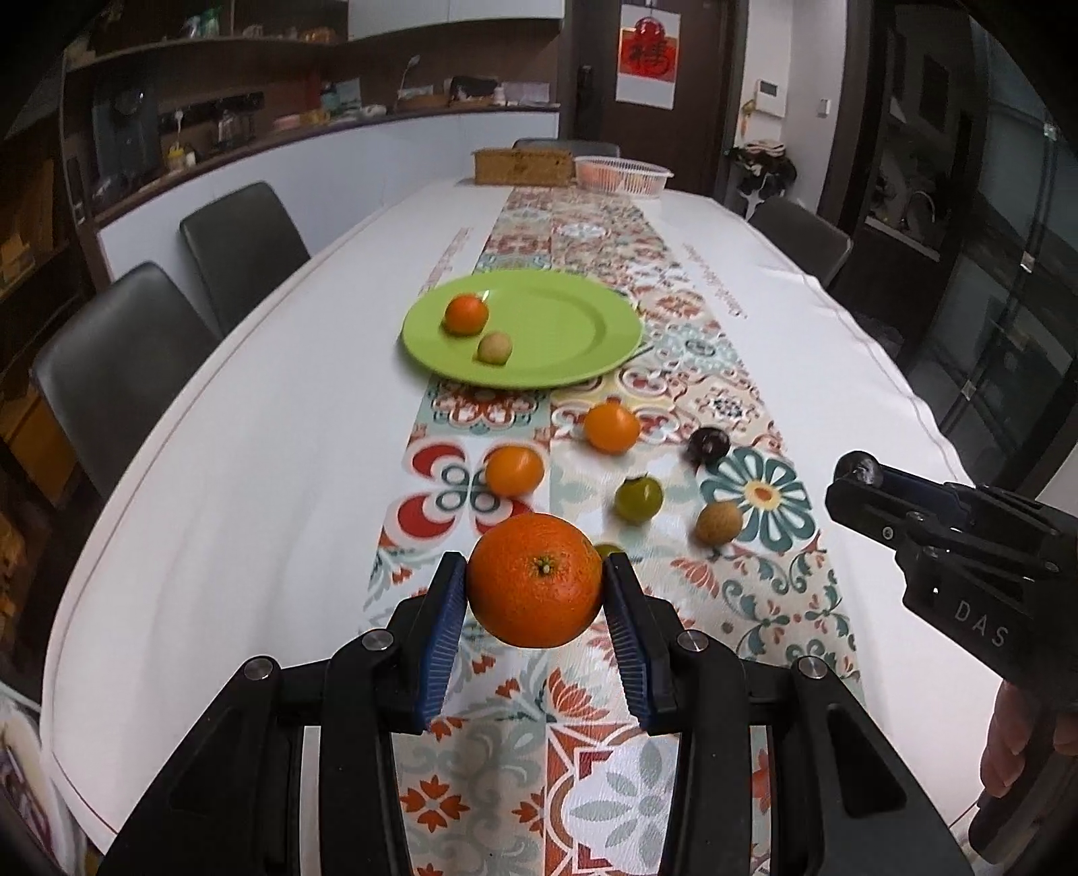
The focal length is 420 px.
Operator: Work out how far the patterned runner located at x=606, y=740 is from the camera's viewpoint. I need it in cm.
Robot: ~15.8 cm
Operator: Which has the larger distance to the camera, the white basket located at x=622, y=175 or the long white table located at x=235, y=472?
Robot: the white basket
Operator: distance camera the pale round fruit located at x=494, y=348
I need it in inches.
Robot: ~12.7 in
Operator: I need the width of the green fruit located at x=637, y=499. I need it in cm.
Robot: ~2.7 cm
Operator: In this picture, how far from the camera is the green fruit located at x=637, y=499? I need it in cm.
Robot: ~22.9 cm
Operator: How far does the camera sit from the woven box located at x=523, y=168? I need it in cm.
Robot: ~87.4 cm
